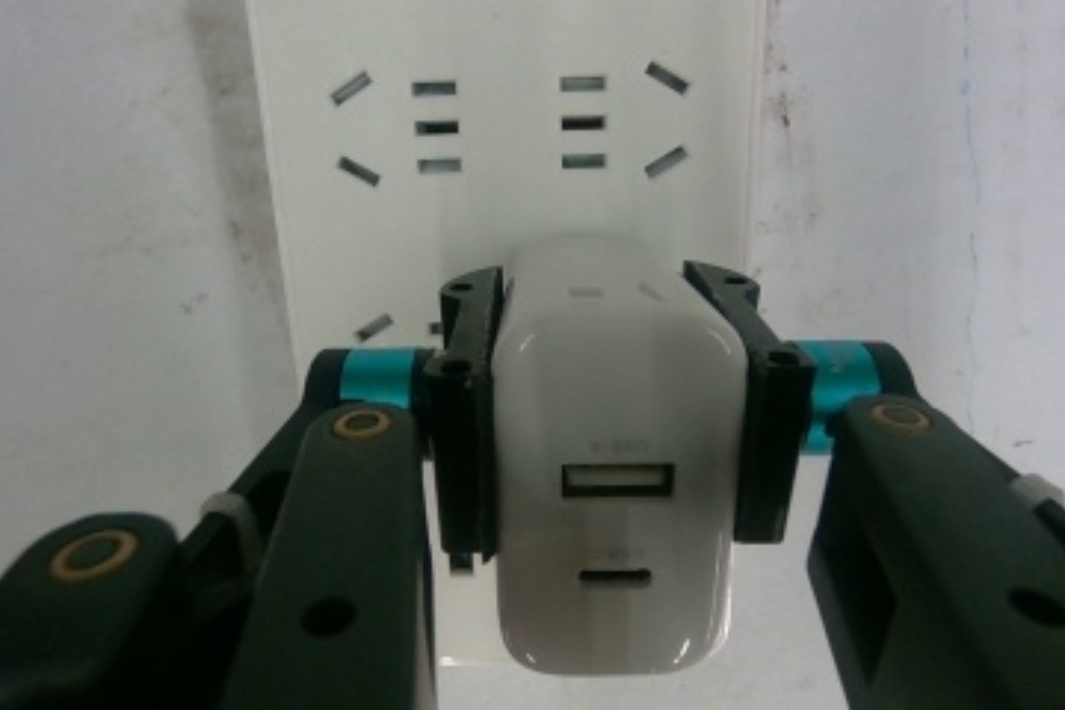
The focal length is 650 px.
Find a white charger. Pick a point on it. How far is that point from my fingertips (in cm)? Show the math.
Where the fingertips would meet: pixel (591, 391), depth ≈ 11.2 cm
White charger: pixel (616, 350), depth ≈ 7.9 cm
Ahead = object depth − fingertip depth = 7.9 − 11.2 = -3.3 cm
Right of the fingertips ≈ 0.0 cm
Down from the fingertips ≈ -0.7 cm
Straight-line distance = √(ahead² + right² + down²) = √((-3.3)² + 0.0² + (-0.7)²) = 3.4 cm
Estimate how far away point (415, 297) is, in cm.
11.9
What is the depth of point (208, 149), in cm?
14.1
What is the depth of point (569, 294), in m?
0.082
